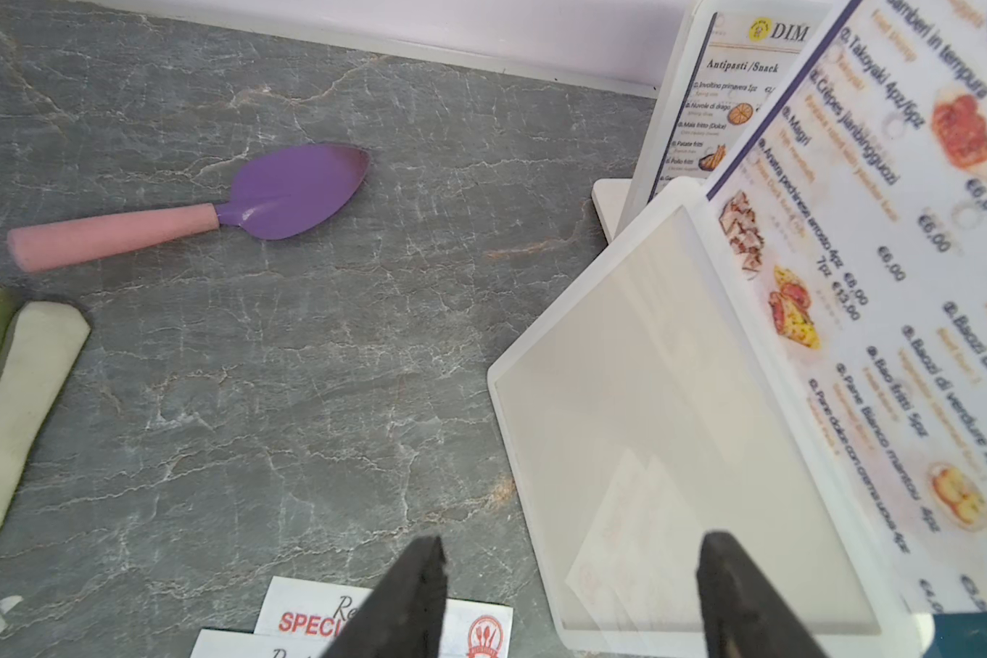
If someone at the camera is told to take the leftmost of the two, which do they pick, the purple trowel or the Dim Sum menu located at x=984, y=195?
The purple trowel.

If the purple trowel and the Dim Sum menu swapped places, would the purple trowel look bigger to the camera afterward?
Yes.

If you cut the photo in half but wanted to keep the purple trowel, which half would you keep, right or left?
Left.

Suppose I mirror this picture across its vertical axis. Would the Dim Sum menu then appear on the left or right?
Left.

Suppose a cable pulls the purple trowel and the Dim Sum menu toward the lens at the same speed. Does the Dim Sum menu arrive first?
Yes.

